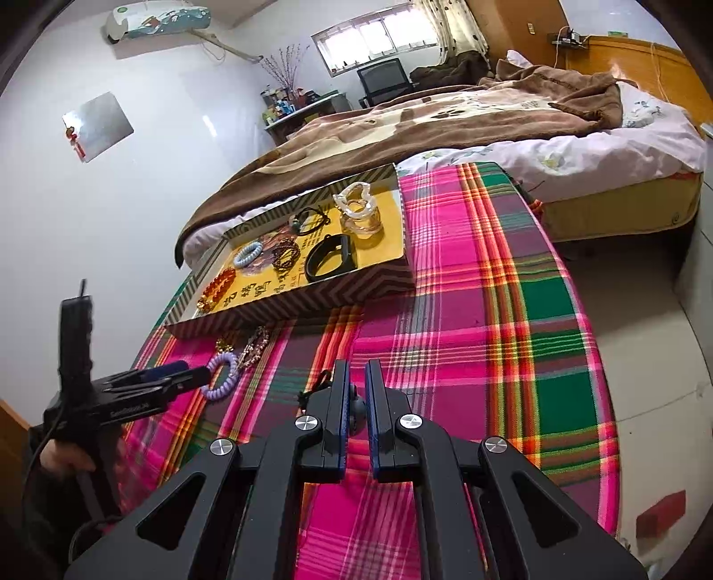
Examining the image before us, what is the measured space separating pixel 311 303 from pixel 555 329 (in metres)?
0.196

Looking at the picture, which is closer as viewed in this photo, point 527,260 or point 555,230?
point 527,260

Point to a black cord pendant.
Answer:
(357, 404)

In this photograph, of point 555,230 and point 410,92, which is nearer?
point 555,230

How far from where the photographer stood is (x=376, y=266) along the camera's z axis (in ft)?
0.672

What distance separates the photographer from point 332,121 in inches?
60.47

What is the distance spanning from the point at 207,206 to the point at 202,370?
2.733ft

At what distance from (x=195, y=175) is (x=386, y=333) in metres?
1.914

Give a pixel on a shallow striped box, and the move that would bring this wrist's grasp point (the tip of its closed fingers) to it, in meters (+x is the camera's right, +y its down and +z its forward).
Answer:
(312, 297), offset (-0.037, -0.038, 0.106)

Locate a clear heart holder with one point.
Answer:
(359,214)

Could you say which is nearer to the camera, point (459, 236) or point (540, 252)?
point (540, 252)

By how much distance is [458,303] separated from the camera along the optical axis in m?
0.194

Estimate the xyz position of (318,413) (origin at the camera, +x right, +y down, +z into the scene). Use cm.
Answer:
(-1.2, 3.9, 8.8)

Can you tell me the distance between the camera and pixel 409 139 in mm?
709

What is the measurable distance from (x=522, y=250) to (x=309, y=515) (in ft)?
0.829

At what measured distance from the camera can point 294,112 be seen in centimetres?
215.4

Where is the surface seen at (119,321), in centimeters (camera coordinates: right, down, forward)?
(-117.8, 10.9, 99.8)

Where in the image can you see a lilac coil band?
[222,377]

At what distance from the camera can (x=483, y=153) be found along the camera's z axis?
467mm

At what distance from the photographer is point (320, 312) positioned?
250 mm

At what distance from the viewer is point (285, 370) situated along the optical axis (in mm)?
217
